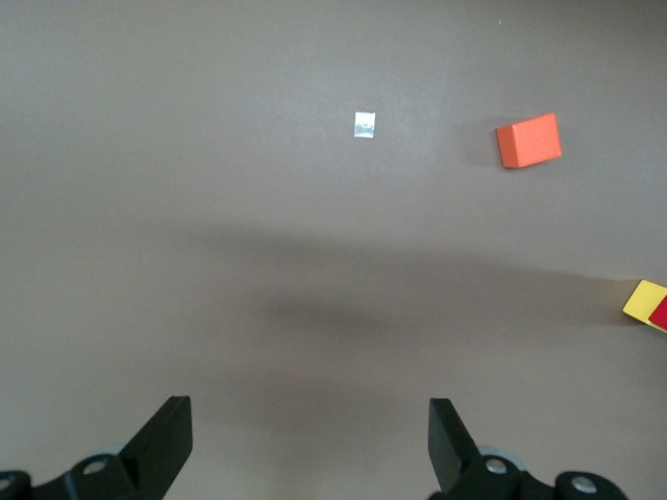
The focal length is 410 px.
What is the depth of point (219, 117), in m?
0.495
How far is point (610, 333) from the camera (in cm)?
54.9
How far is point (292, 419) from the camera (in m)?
0.581
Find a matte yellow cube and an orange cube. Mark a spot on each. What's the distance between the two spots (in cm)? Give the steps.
Matte yellow cube: pixel (649, 294), depth ≈ 51.2 cm
Orange cube: pixel (528, 141), depth ≈ 45.2 cm
Difference in the image plane ≈ 25.7 cm
Depth difference = 51.2 − 45.2 = 6.0 cm
Straight-line distance = √(difference in the image plane² + depth difference²) = √(25.7² + 6.0²) = 26.4 cm
